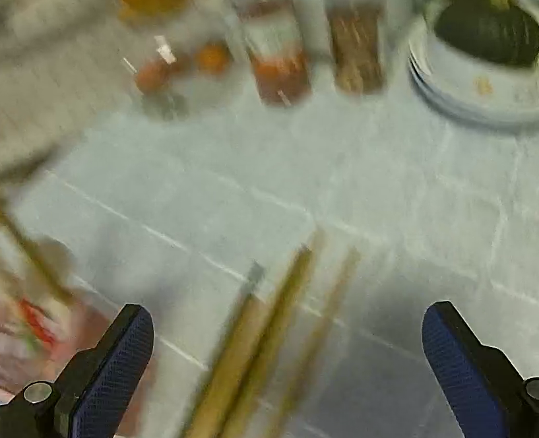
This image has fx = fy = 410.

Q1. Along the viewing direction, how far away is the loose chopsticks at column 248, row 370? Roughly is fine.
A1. The camera is 26 cm from the loose chopsticks at column 248, row 370.

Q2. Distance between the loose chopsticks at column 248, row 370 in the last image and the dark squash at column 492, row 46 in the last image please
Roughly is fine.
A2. Just about 31 cm.

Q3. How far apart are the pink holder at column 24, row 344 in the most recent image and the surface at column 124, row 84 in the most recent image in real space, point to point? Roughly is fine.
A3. Best guess: 50 cm.

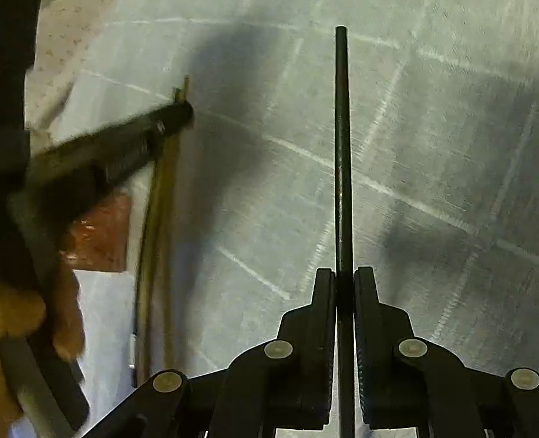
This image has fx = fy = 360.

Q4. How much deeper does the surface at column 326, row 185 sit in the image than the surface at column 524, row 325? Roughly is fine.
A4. 6 cm behind.

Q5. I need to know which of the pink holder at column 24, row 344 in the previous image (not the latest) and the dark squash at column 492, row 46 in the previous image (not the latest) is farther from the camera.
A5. That would be the dark squash.

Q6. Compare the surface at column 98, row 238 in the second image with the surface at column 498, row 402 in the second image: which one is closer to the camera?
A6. the surface at column 498, row 402 in the second image

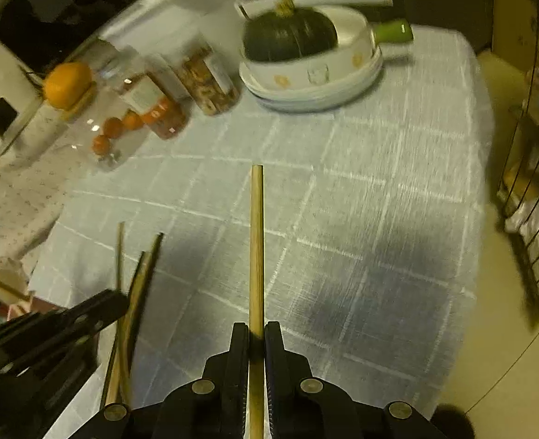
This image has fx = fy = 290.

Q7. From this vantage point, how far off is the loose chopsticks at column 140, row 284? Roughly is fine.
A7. I'd estimate 28 cm.

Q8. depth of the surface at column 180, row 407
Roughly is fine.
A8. It's roughly 6 cm from the lens.

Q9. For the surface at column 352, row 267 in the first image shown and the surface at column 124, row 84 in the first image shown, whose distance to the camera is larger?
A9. The farther one is the surface at column 124, row 84 in the first image shown.

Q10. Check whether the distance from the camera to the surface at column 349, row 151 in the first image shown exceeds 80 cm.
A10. no

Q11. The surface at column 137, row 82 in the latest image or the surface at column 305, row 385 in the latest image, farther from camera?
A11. The surface at column 137, row 82 in the latest image is further.

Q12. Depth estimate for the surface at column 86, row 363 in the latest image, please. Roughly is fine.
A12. Roughly 10 cm.

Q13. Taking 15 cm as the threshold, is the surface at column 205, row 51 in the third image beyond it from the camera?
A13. yes

